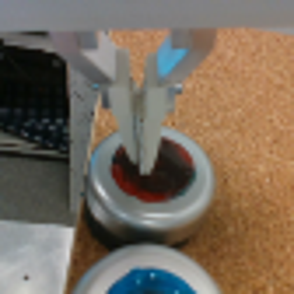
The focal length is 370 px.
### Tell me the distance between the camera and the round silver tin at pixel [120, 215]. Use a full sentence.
Seen from the camera, the round silver tin at pixel [120, 215] lies at a depth of 173mm.

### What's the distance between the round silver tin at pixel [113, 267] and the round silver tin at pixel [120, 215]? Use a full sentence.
From the round silver tin at pixel [113, 267] to the round silver tin at pixel [120, 215] it is 29mm.

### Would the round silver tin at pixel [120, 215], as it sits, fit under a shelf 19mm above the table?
no

